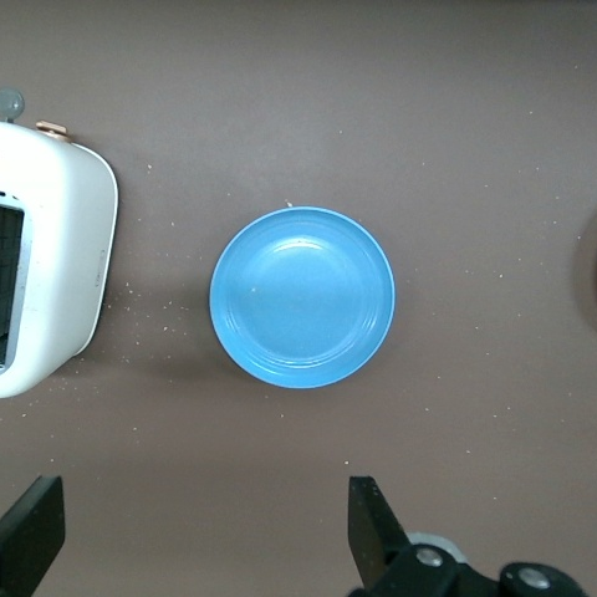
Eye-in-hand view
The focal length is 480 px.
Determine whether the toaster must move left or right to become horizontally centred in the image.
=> right
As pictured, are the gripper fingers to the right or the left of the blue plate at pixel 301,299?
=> left
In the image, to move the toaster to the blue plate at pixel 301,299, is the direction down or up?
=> down
